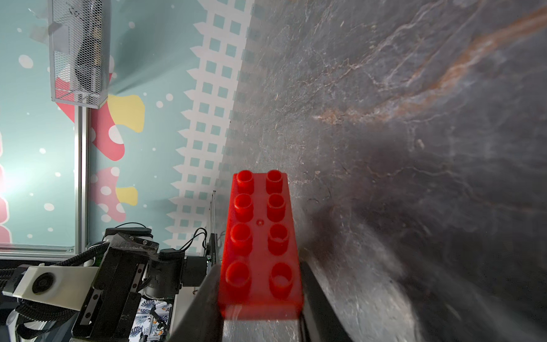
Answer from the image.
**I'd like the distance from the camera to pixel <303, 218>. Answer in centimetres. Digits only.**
16.7

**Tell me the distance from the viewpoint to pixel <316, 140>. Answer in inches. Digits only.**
6.5

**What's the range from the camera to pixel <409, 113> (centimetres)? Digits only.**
9.7

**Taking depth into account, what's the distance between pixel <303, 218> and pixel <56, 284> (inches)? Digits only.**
12.7

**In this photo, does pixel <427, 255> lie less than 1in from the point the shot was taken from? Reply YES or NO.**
NO.

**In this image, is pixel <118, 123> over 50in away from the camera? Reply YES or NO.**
NO.

